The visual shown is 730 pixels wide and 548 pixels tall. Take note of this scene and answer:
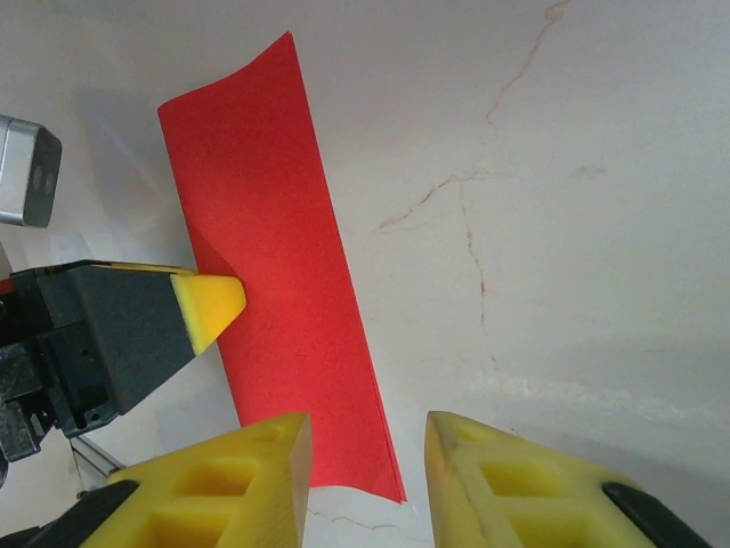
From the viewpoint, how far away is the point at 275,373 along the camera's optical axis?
8.98 inches

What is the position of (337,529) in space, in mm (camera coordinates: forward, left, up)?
(228, 13, -131)

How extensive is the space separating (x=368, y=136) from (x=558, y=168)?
0.219 ft

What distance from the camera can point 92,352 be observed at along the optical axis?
0.17 meters

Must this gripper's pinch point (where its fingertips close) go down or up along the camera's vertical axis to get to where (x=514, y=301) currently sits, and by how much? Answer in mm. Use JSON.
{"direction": "up", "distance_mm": 25}

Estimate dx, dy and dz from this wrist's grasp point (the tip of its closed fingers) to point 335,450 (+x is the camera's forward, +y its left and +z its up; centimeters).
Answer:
(11.8, 1.4, -5.0)

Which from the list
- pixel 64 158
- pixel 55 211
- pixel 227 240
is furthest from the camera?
pixel 55 211

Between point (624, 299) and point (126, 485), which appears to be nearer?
point (126, 485)

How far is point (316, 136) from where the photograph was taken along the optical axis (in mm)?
174

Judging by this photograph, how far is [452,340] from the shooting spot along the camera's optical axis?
153 millimetres

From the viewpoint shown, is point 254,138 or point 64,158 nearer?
point 254,138

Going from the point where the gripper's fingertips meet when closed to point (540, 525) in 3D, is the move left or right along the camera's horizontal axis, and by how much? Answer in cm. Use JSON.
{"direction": "right", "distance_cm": 2.2}

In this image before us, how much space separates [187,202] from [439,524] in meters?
0.23

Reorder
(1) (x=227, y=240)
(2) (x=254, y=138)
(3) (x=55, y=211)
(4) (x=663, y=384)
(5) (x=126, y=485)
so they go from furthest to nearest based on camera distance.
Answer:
(3) (x=55, y=211), (1) (x=227, y=240), (2) (x=254, y=138), (4) (x=663, y=384), (5) (x=126, y=485)

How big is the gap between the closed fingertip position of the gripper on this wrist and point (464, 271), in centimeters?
6.8

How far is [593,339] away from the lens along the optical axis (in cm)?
12.1

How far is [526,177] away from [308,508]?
8.23 inches

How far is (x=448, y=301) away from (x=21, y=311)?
167mm

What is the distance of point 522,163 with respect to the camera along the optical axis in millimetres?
123

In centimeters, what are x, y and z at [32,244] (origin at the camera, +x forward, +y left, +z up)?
(55.1, 41.0, 3.6)

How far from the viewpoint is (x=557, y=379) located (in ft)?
0.43

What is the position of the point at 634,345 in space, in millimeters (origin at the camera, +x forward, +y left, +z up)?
(114, -70, -18)

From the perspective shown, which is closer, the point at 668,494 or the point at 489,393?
the point at 668,494

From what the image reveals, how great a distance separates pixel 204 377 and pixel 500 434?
0.25 meters

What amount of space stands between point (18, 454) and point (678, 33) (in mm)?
233

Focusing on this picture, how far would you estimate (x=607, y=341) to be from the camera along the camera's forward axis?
0.389 feet

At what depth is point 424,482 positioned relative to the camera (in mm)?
177
